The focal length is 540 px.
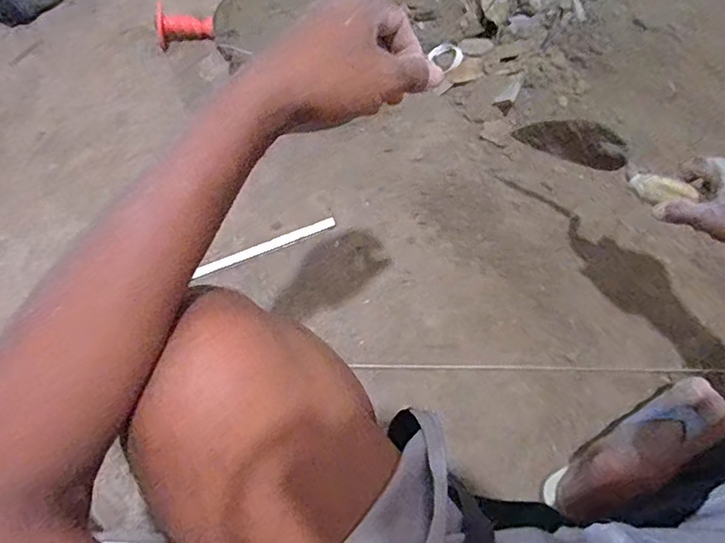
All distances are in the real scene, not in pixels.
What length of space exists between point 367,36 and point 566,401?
595mm

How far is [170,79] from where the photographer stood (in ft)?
2.978

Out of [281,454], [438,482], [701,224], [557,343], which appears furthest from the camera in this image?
[557,343]

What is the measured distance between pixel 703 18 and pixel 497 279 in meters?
0.650

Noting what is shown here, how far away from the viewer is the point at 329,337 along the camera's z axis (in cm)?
74.4

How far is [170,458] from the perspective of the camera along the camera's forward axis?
0.893 ft

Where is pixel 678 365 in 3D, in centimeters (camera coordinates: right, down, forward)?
(42.7, 12.6, 75.0)

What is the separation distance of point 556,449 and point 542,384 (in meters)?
0.082

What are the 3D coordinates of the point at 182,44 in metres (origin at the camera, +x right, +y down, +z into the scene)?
(-0.313, -0.395, 0.919)

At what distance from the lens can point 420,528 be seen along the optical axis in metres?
0.367

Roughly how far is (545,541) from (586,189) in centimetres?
56.1

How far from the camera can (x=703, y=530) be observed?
40.2 cm

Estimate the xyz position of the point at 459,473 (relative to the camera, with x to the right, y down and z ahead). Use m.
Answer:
(0.120, 0.249, 0.690)

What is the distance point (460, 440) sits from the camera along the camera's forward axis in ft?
2.323

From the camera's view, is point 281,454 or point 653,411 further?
point 653,411

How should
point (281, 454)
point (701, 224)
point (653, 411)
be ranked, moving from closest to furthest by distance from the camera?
point (281, 454)
point (701, 224)
point (653, 411)

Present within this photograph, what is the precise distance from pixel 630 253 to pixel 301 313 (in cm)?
49.1

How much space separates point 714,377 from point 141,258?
2.536 ft

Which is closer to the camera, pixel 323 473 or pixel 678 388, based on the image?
pixel 323 473

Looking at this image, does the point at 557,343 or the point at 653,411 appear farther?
the point at 557,343

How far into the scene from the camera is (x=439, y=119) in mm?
877

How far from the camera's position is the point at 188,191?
263 millimetres

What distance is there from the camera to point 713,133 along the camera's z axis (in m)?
0.892
